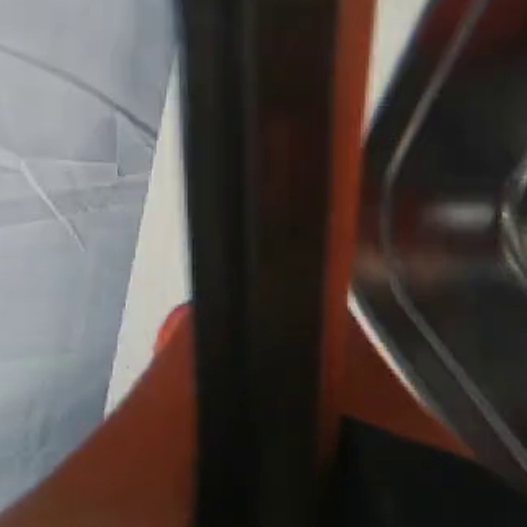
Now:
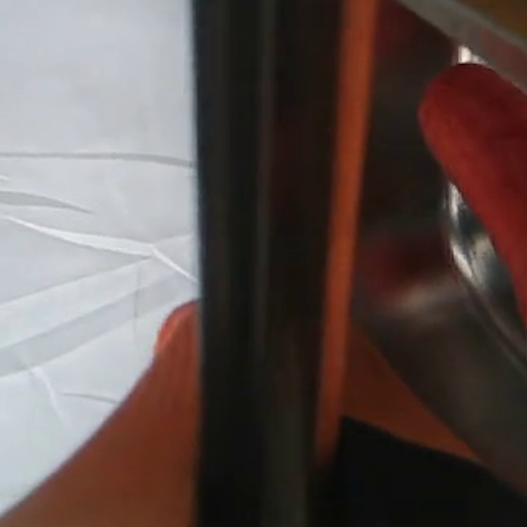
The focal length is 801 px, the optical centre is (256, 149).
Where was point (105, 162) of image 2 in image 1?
[5, 57]
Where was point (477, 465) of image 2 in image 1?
on the gripper
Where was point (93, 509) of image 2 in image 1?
on the gripper
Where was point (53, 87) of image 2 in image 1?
out of view
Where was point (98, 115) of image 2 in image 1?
[16, 6]
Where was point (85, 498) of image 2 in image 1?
on the gripper
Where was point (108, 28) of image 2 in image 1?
out of view
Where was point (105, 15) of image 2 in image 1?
out of view
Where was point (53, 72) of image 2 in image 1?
out of view
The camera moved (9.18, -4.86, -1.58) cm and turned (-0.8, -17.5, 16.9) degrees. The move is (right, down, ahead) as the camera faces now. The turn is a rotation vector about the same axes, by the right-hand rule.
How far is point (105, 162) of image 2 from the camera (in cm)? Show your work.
In image 1: (5, 57)
Lens distortion: small
Corrected for the turn = (5, 57) rotated by (0.8, 17.5, -16.9) degrees = (237, 89)
Disparity in x = 237 - 105 = 132 px
Pixels from centre = 237 - 256 = -19 px
Depth = (focal length · move right - pixels from centre · move ahead) / disparity = (801 · 9.18 - (-19) · (-1.58)) / 132 = (7353.18 - 30.02) / 132 = 7323.16 / 132 = 55.5 cm
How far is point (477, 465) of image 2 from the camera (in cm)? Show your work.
In image 1: it moves with the camera, so can't triangulate
Estimated depth ≈ 7.4 cm
